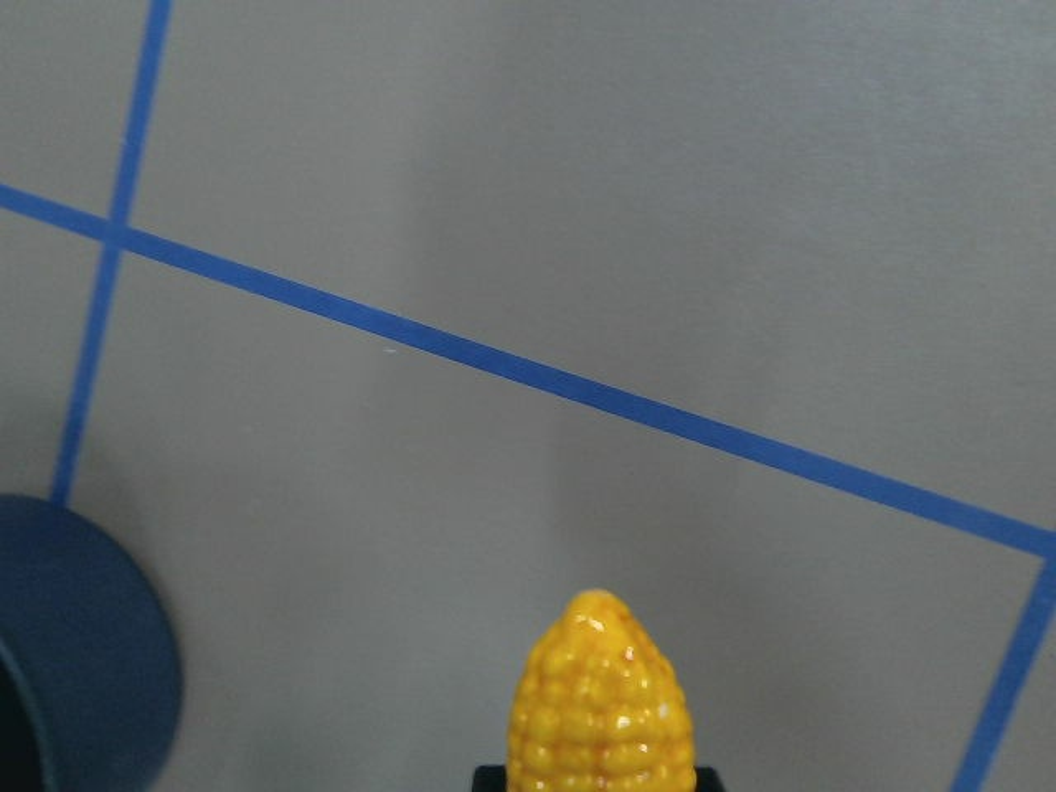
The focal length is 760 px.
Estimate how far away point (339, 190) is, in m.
0.308
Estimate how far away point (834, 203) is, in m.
0.275
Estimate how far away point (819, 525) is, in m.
0.287
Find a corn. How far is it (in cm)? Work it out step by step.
Position in the image: (599, 716)
Edge pixels: (517, 691), (680, 691)
Apparent span = 680 - 517 = 163 px
Real span ≈ 3.3 cm
Depth = focal length · real span / apparent span = 760 · 3.3 / 163 = 15.4 cm
